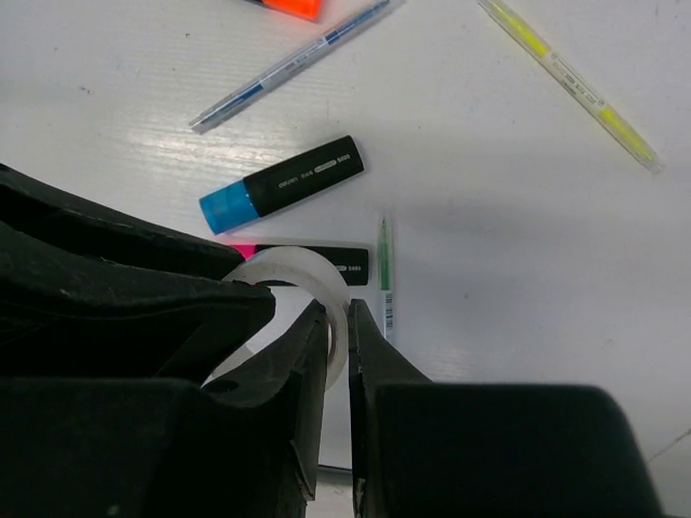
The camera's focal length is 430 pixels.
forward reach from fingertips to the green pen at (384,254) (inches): 4
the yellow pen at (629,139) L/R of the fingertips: right
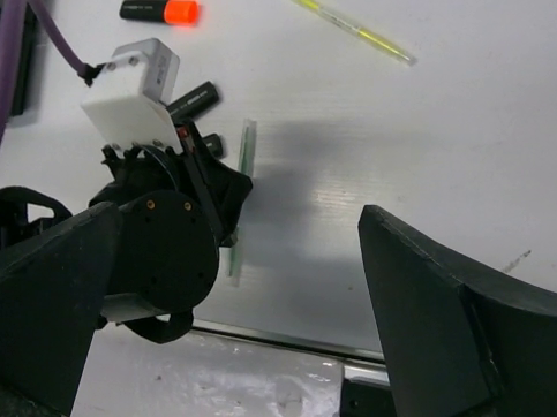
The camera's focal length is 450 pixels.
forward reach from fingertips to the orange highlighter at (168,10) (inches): 14
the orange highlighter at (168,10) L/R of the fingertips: left
